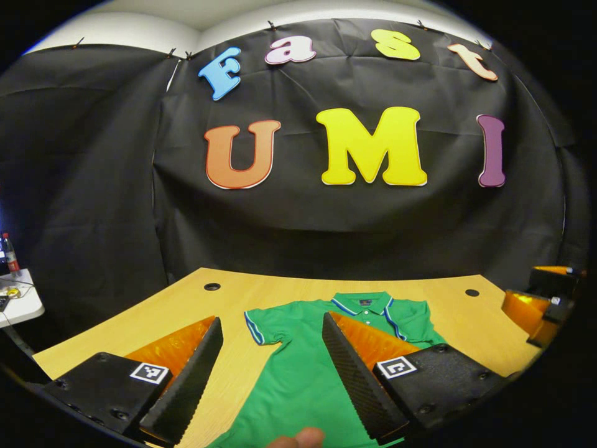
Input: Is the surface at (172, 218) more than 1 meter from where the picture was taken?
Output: No.
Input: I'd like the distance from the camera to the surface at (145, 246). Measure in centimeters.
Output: 68.6 centimeters.
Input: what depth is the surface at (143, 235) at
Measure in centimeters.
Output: 67.8 centimeters.
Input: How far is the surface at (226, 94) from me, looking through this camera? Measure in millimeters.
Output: 586 millimeters.
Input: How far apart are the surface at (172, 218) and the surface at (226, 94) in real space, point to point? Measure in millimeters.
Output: 625 millimeters.
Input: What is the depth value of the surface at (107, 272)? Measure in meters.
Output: 0.503 meters.
